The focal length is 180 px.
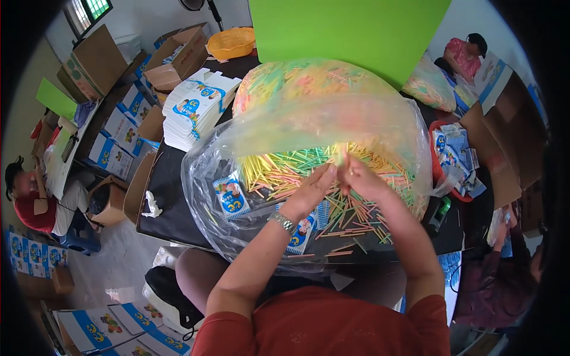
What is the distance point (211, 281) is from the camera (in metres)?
0.329

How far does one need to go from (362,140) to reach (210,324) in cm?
51.6

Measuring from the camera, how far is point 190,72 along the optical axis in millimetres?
825

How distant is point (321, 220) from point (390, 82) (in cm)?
59.3

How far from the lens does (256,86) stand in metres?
0.430

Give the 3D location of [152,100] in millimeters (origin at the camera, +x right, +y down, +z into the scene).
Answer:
(-1322, -874, 1436)

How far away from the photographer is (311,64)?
0.436 m

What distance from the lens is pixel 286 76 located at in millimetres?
428

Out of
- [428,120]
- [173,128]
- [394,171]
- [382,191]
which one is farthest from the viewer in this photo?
[428,120]

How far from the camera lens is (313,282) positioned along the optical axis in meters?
0.598

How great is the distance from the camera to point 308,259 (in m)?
0.386

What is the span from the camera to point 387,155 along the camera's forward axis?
16.47 inches

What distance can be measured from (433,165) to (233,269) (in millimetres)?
573

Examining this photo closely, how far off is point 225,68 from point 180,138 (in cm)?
61.2

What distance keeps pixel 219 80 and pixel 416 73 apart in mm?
833

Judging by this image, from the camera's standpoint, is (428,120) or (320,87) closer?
(320,87)

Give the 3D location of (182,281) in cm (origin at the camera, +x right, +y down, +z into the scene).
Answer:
(-21.4, 21.9, 32.4)

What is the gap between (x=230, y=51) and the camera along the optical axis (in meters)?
0.604

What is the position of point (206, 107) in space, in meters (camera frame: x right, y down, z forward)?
(-0.227, -0.244, 0.514)

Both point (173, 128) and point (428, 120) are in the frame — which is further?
point (428, 120)

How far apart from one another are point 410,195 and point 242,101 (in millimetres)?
536

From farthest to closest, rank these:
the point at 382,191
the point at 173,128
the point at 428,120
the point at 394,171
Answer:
the point at 428,120
the point at 173,128
the point at 394,171
the point at 382,191
